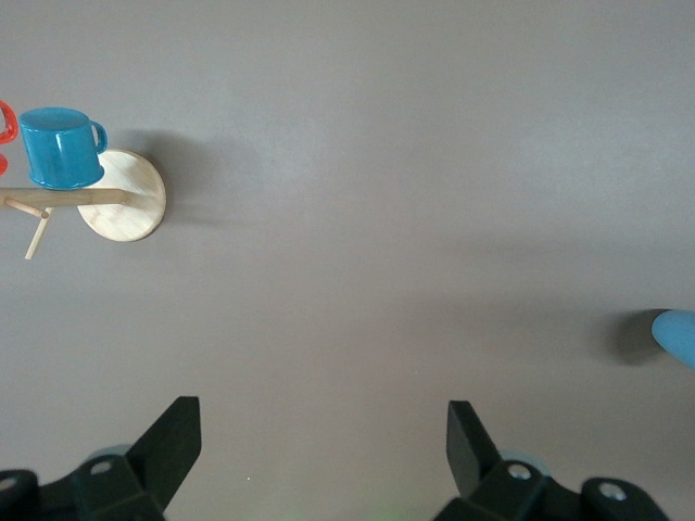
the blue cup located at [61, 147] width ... 8.7 centimeters.
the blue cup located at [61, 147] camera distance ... 44.7 centimeters.
